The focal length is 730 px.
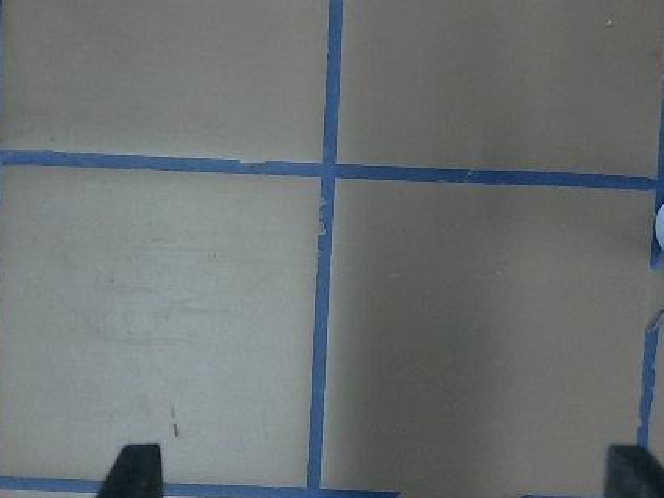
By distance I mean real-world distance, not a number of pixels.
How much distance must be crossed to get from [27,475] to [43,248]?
16.9 centimetres

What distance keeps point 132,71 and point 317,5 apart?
0.139 meters

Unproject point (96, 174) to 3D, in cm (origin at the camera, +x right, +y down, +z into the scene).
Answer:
(-16.9, -5.3, 51.6)

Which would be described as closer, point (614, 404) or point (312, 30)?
point (312, 30)

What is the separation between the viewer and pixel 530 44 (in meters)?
0.510

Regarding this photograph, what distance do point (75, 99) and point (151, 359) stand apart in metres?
0.195

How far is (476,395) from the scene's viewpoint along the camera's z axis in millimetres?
541

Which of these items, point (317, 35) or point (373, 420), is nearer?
point (317, 35)

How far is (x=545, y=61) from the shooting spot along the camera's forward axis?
512 mm

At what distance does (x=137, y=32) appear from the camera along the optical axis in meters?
0.504

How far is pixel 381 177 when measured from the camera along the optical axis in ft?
1.707

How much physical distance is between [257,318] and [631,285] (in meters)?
0.273

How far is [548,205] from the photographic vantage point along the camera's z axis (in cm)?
52.5

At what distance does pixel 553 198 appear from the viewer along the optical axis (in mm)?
524

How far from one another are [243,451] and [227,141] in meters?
0.227

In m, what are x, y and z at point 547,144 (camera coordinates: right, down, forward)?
(0.154, -0.075, 0.519)

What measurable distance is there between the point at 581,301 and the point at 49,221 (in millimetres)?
389

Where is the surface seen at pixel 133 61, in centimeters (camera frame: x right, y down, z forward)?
(-14.1, -13.3, 50.7)

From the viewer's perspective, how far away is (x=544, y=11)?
50.7 centimetres

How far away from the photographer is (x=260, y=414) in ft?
1.772
